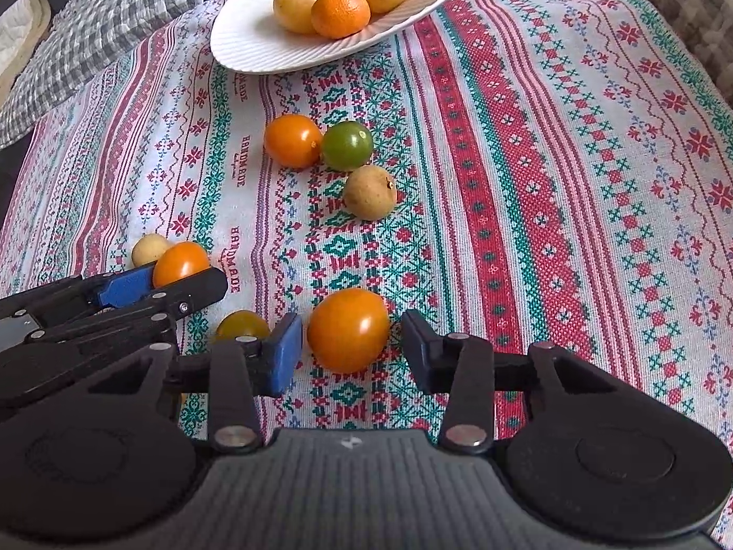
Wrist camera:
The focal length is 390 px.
the on-screen vertical direction for getting the orange tomato at [348, 330] to the white ribbed plate at [248, 42] is up
Vertical direction in the photo, the white ribbed plate at [248, 42] to the rough-skinned tan round fruit at [368, 194]: down.
To reach the white ribbed plate at [248, 42], the rough-skinned tan round fruit at [368, 194] would have to move horizontally in the image, toward the left.
Vertical direction of the orange tomato at [348, 330] from the shiny green tomato at [348, 142] in the frame: down
the white ribbed plate at [248, 42] is the destination; in depth from the camera, the orange tomato at [348, 330] goes farther
